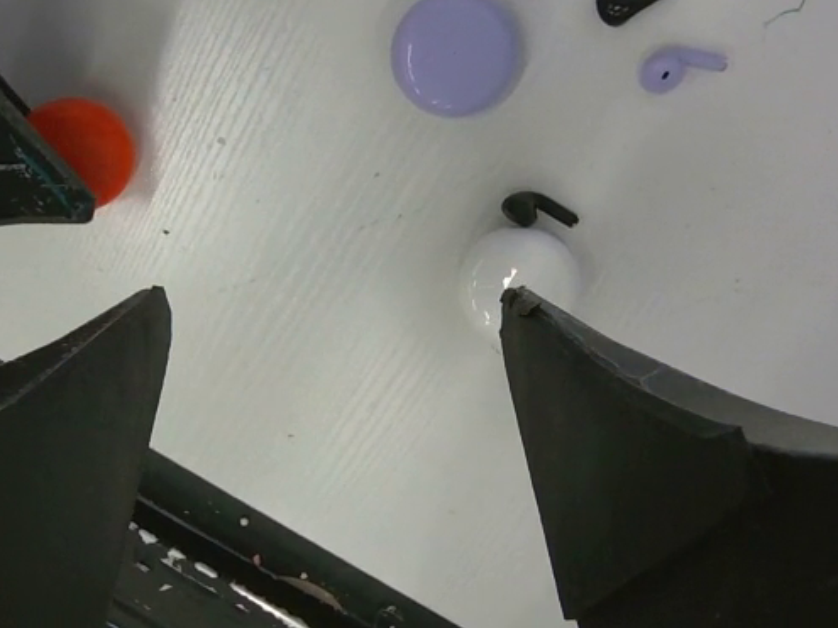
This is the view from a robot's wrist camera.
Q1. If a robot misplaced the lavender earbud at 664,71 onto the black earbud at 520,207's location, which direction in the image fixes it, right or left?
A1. right

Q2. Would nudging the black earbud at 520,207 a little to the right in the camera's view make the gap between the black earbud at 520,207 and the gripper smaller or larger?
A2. larger

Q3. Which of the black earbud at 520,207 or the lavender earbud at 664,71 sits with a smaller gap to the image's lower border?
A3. the black earbud

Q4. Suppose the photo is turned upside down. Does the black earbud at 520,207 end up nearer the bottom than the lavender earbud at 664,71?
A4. no

